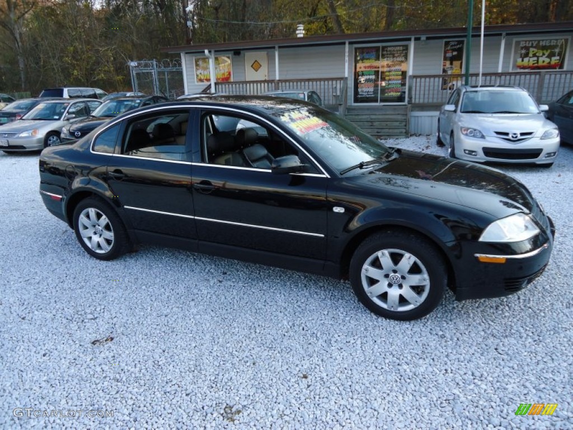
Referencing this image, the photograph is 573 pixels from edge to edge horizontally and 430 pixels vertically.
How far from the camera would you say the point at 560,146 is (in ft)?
34.2

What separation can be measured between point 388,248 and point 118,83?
33613mm

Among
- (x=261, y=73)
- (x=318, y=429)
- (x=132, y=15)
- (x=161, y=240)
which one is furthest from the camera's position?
(x=132, y=15)

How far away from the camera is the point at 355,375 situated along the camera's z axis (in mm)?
2688

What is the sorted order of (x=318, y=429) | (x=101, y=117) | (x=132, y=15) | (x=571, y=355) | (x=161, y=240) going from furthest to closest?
1. (x=132, y=15)
2. (x=101, y=117)
3. (x=161, y=240)
4. (x=571, y=355)
5. (x=318, y=429)

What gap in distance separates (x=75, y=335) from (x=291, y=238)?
1.84m

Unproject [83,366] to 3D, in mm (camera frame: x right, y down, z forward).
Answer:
(-1386, 1031, 2840)

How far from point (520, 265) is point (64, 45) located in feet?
117

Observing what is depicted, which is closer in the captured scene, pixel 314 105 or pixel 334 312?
pixel 334 312

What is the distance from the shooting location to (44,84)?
33.1m

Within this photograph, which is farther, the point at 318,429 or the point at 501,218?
the point at 501,218

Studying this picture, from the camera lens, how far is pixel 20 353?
9.86 ft

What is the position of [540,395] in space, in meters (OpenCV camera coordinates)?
(1.49, 1.06, 2.46)

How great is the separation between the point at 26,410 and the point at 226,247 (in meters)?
1.87

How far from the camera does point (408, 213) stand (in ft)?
9.88

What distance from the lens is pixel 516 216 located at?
10.0ft

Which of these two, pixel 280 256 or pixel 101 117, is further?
pixel 101 117

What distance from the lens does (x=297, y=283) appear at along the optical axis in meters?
3.91

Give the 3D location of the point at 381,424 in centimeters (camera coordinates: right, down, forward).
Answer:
(52, 115, 230)

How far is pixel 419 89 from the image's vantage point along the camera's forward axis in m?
15.5

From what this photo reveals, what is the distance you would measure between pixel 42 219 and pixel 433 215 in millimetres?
5588

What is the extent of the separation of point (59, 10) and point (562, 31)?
32009 mm

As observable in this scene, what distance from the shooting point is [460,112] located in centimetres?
882
